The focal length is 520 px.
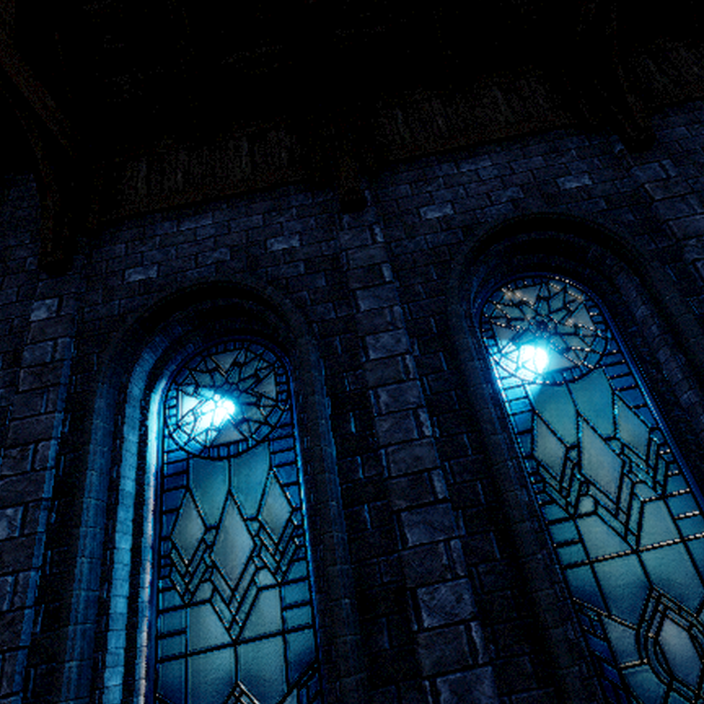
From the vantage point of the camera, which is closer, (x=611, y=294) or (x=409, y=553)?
(x=409, y=553)

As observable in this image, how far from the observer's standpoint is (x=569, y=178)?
5.04 meters

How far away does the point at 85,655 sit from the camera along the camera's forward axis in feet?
12.0

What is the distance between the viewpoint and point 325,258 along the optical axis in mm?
5020

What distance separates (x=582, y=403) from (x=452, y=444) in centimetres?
129

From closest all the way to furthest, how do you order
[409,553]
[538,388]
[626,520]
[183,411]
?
[409,553], [626,520], [538,388], [183,411]

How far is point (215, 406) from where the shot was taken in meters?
4.92

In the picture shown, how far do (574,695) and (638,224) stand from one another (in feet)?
12.5

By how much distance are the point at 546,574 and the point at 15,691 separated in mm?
3485

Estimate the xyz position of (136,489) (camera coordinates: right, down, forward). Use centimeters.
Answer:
(-177, 111, 457)

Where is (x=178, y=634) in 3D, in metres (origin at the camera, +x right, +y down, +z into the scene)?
(-1.26, 2.05, 4.13)

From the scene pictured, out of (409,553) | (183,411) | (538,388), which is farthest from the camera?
(183,411)

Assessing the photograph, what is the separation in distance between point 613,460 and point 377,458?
1913mm

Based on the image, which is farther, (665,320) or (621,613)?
(665,320)

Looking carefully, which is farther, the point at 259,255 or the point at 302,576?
the point at 259,255

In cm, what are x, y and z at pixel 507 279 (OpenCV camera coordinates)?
(156, -74, 507)

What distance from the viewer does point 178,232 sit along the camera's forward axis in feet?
17.9

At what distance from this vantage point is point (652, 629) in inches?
144

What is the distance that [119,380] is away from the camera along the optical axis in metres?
4.63

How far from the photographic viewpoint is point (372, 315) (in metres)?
4.58

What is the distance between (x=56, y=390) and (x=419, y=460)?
317 centimetres

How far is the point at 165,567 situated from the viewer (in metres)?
4.35

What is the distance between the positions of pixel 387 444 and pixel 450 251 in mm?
1949
